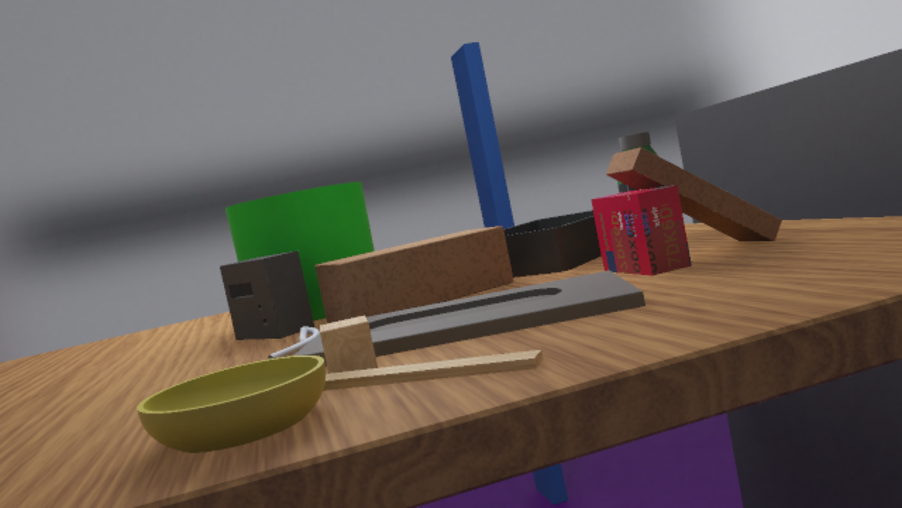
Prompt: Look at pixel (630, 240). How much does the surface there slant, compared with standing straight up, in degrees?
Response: Around 0 degrees.

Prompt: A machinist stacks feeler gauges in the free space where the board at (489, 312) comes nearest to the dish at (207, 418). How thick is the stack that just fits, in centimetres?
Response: Around 6.5 cm.

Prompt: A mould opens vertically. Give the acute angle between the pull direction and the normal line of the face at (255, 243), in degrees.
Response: Around 89 degrees.

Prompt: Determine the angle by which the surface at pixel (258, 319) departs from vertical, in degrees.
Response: Around 1 degree.

